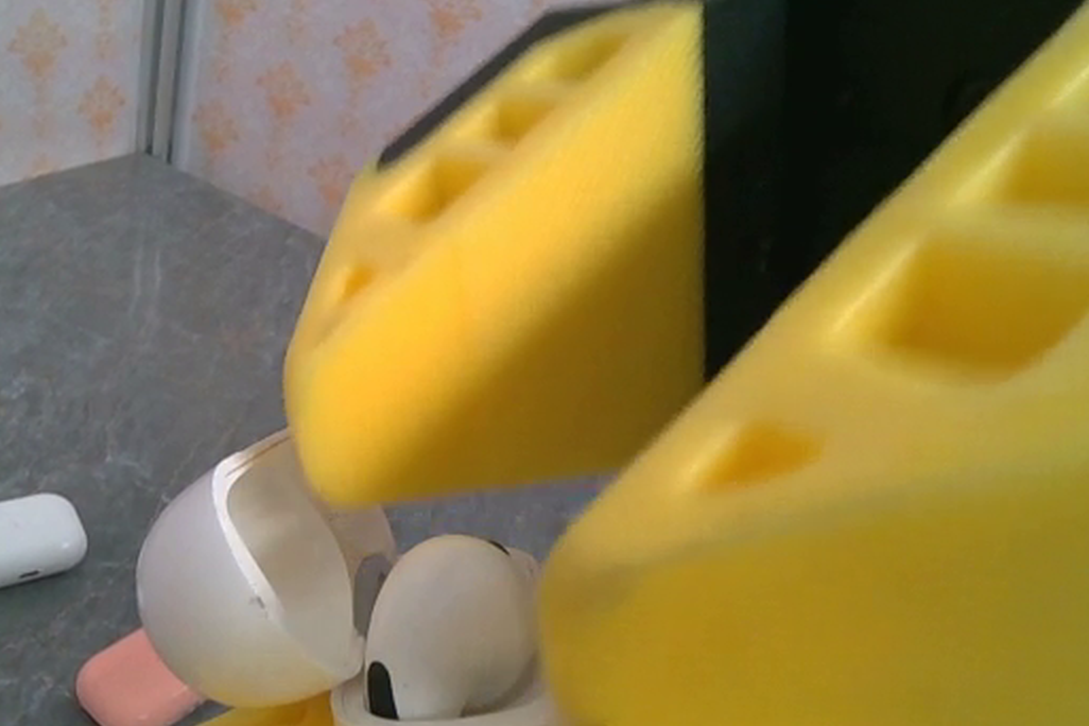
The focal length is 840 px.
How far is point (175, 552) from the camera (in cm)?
6.5
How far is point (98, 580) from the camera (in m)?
0.405
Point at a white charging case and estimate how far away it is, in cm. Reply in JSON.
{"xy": [245, 576], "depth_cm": 6.2}
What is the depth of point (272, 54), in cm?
77.6
